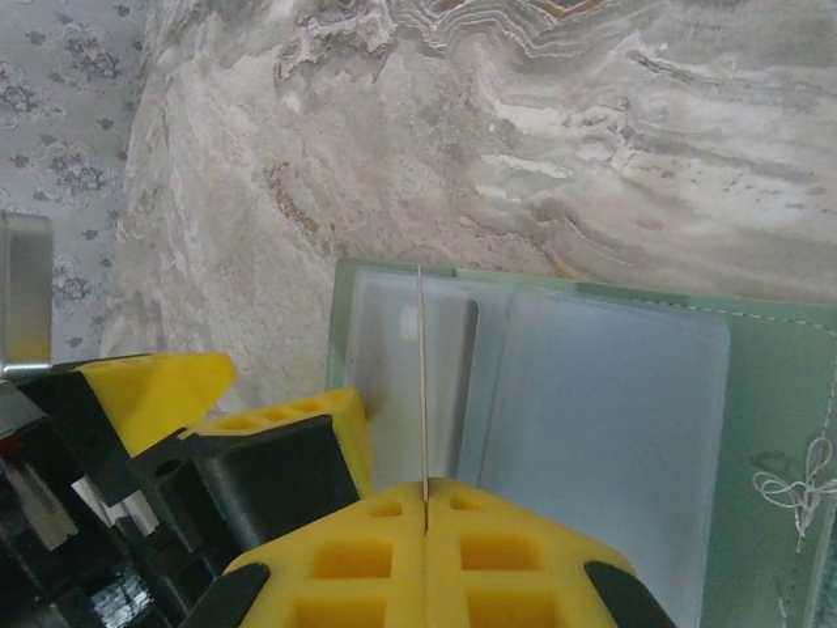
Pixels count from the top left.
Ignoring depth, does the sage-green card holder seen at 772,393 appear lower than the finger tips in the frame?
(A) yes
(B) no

B

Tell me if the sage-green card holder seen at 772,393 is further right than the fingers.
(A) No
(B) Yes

B

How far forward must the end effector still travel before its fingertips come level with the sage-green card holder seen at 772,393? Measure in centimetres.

1.6 centimetres.

